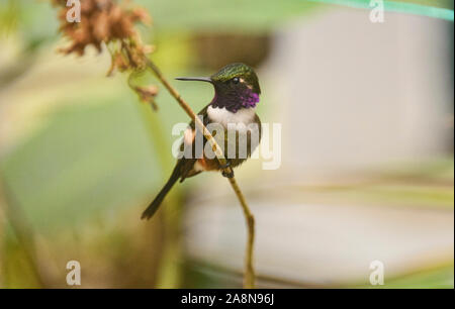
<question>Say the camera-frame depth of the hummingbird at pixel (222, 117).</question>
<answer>roughly 0.28 m</answer>
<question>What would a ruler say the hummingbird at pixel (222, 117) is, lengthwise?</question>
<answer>roughly 0.07 m</answer>
